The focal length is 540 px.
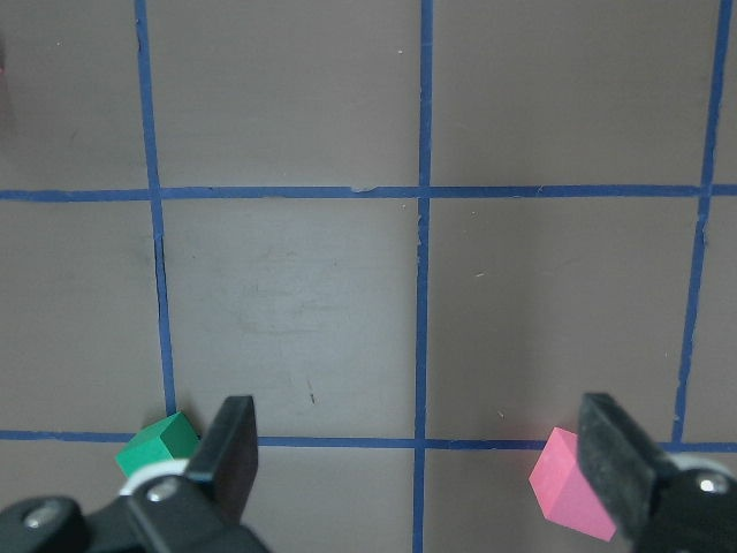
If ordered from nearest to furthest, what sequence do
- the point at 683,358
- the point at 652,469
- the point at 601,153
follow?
the point at 652,469 < the point at 601,153 < the point at 683,358

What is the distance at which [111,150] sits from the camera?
1.538ft

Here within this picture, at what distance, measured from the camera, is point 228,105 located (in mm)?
458

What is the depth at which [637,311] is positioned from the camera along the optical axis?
478 millimetres

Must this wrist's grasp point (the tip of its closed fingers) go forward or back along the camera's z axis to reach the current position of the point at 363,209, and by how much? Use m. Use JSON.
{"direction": "forward", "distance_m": 0.311}

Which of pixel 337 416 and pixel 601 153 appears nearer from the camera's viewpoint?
pixel 601 153

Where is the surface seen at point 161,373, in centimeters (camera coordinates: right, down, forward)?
(-20.4, 9.4, 50.8)

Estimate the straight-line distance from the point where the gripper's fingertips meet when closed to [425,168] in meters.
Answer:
0.330

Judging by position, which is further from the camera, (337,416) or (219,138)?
(337,416)

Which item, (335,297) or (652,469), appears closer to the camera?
(652,469)

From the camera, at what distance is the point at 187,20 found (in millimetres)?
446

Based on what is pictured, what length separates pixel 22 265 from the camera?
1.616 ft

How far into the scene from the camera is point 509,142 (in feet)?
1.491

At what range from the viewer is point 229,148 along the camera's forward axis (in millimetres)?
465

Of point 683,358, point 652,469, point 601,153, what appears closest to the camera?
point 652,469

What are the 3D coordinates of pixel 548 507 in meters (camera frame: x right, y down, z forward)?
(0.145, 0.197, 0.455)

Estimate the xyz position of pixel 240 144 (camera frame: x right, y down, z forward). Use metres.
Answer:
(-0.119, -0.112, 0.464)

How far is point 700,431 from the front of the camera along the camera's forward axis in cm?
49.7

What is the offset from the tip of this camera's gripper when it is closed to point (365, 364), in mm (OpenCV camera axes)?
(-23, 45, 338)

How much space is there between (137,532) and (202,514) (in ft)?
0.034

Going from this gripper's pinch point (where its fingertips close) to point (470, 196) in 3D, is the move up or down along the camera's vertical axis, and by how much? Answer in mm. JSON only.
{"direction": "up", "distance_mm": 106}

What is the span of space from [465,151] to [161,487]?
403 mm

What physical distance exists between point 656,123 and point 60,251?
1.749ft

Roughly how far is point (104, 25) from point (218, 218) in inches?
7.23

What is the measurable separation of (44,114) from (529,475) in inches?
21.53

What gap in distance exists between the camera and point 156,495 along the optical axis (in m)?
0.096

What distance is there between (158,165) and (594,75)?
0.377 m
